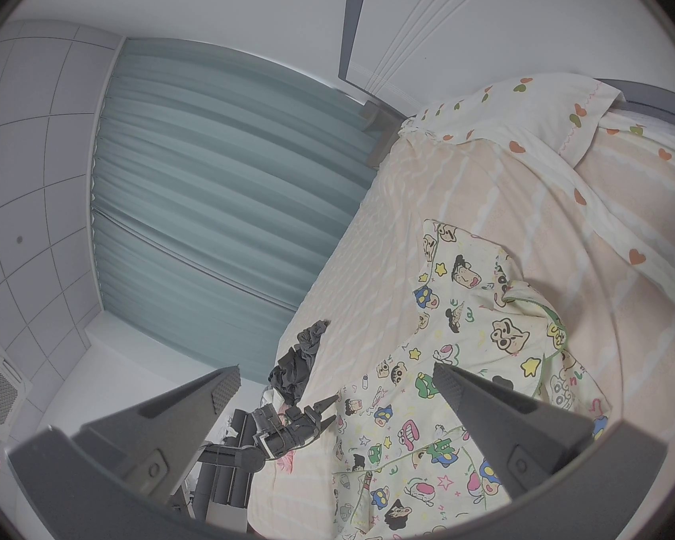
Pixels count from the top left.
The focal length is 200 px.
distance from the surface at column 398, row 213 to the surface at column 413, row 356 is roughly 37 centimeters
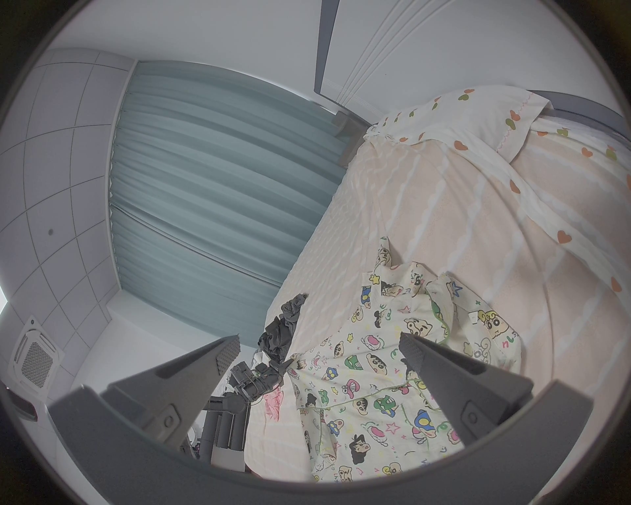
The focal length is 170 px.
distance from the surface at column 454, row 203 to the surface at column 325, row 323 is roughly 52 centimeters
